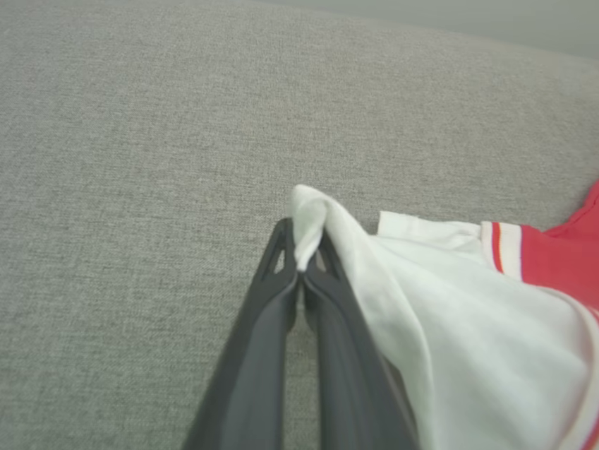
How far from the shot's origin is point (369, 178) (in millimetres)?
182

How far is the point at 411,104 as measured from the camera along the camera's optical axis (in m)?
0.231

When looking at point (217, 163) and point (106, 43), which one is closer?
point (217, 163)

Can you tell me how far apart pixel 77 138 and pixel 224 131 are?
0.076m

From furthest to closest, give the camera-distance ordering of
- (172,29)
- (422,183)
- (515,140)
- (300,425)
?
(172,29), (515,140), (422,183), (300,425)

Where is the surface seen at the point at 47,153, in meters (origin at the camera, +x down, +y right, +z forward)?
(-0.035, -0.124, 0.161)

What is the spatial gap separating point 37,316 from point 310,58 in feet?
0.743

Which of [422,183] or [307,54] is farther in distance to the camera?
[307,54]

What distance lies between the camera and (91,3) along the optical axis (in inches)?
10.59

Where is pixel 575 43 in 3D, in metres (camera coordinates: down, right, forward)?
(-0.328, 0.501, 0.603)

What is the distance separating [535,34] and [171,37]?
0.652 m

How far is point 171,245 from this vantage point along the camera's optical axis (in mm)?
144

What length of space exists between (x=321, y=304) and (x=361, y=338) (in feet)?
0.038

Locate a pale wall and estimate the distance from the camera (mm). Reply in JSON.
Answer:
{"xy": [468, 6], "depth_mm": 554}

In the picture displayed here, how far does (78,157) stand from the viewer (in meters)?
0.162

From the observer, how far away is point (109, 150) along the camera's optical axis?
0.549ft

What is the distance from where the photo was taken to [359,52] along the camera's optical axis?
0.881 ft

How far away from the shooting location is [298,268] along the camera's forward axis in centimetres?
8.4
